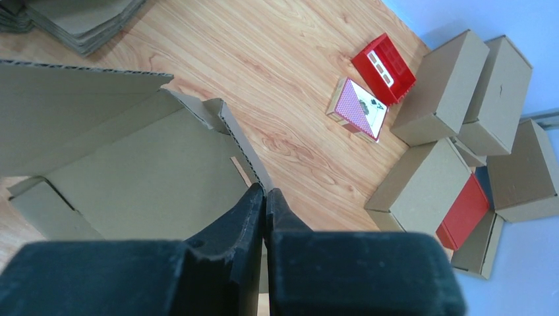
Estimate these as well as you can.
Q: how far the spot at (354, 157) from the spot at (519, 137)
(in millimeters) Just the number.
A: 365
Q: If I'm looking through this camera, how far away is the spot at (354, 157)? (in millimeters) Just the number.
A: 445
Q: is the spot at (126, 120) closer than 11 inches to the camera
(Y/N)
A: Y
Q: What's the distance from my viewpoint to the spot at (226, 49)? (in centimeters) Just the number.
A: 37.4
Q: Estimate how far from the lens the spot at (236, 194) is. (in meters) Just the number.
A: 0.197
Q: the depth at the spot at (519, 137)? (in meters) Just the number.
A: 0.545
